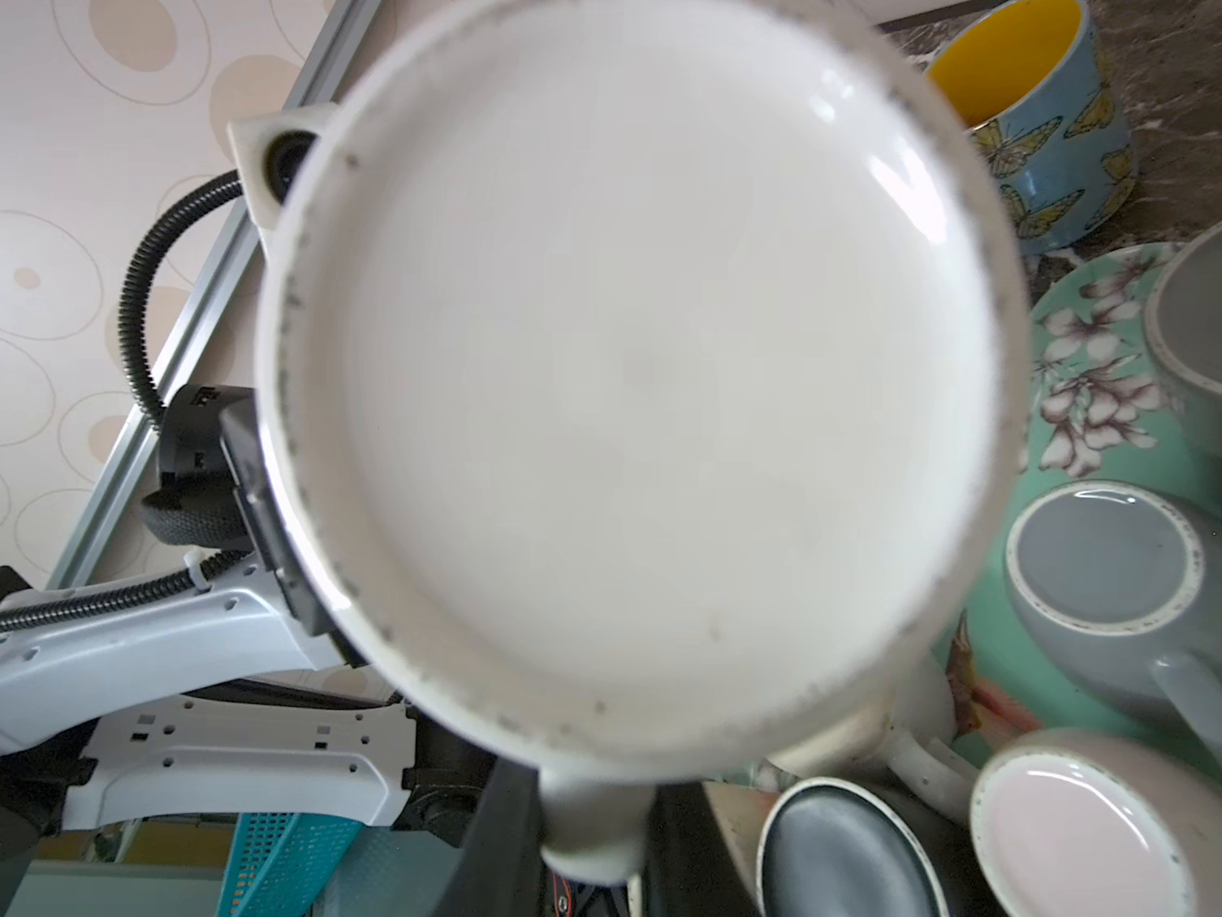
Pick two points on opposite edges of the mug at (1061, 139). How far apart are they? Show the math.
Actual span ≈ 13.1 cm
Edge pixels: (992, 11), (1105, 220)
Apparent span = sqrt((1105 - 992)^2 + (220 - 11)^2) = 238 px
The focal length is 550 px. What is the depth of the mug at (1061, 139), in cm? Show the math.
Distance from the camera = focal length * actual span / apparent span = 550 * 13.1 / 238 = 30.3 cm
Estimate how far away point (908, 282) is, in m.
0.050
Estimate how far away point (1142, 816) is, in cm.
15.8
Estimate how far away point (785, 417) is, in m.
0.049
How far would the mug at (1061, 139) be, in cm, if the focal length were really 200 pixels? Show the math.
Distance from the camera = focal length * actual span / apparent span = 200 * 13.1 / 238 = 11.0 cm
